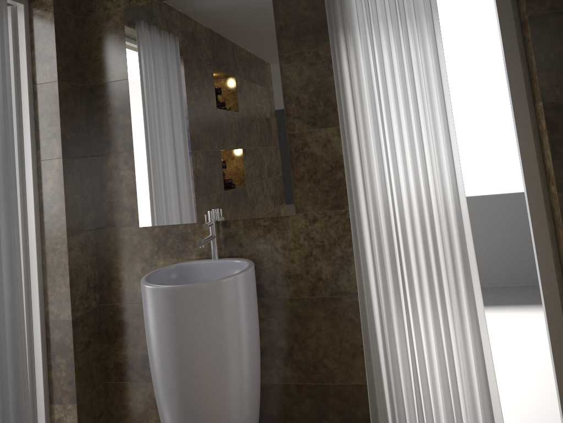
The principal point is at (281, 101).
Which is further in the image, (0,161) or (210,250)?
(210,250)

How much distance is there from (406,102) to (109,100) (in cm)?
143

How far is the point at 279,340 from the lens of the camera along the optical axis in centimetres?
207

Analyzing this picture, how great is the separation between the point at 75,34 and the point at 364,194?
1.61 metres

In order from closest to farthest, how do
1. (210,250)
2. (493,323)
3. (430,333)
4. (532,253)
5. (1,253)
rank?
(1,253) < (430,333) < (210,250) < (493,323) < (532,253)

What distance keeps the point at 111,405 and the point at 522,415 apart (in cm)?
196

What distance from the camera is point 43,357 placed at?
2.10 m

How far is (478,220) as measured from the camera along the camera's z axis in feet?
14.1

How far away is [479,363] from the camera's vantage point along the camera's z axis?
1824 mm

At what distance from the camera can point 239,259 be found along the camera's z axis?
6.83 ft

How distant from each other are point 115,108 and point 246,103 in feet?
2.26

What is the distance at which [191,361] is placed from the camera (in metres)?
1.71

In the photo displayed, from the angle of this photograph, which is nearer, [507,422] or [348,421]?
[348,421]

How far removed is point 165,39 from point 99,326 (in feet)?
4.61

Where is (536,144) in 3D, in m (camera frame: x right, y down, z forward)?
(1.07, 0.18, 2.00)

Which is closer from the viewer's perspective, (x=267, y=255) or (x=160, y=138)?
(x=267, y=255)

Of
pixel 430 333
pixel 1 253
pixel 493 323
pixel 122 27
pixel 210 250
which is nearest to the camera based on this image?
pixel 1 253

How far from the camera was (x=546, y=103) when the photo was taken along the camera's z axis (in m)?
1.89

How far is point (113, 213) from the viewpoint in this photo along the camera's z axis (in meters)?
2.32

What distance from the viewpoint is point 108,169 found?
2.34 meters

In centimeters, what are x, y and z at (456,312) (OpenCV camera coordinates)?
(69, 83, 188)

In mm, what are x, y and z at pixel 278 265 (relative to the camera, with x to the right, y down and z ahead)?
(-13, 720, 2099)

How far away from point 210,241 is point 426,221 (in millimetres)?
926
